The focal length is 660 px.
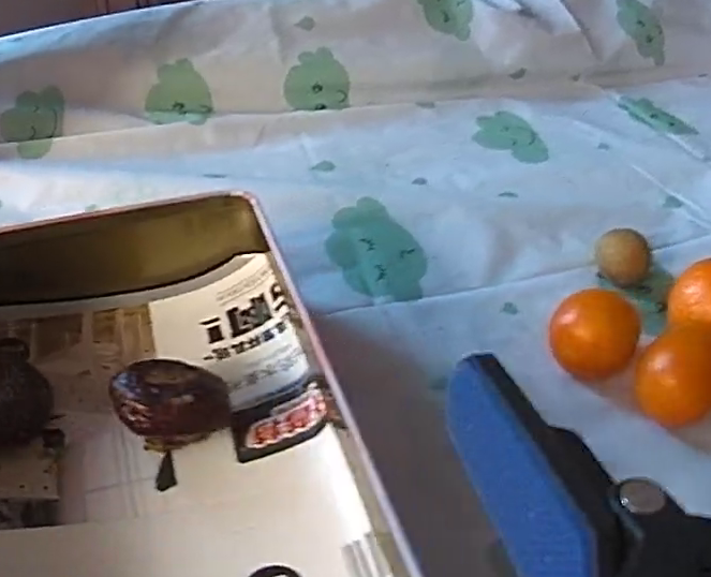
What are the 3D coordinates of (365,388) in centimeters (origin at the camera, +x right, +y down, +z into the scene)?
(0.4, 3.6, 23.8)

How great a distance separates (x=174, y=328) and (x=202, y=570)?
0.108 metres

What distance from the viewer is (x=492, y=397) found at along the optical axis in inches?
4.11

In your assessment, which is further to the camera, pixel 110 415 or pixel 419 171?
pixel 419 171

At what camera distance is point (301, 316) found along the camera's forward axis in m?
0.209

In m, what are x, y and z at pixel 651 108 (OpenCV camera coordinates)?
(0.221, -0.118, 0.432)

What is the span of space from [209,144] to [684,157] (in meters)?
0.298

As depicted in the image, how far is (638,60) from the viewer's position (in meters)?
0.468

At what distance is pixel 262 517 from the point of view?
19.4cm

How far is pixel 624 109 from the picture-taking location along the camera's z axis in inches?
16.86

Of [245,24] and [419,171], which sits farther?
[245,24]

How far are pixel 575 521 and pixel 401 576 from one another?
2.94 inches

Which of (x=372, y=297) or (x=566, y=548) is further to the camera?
(x=372, y=297)

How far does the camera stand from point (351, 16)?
1.413 ft

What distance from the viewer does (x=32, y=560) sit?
172 mm

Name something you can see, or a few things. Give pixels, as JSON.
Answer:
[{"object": "paper-lined tin", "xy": [335, 415]}]

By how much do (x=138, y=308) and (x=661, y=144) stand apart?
0.329 meters

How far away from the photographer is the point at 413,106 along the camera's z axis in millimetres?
415
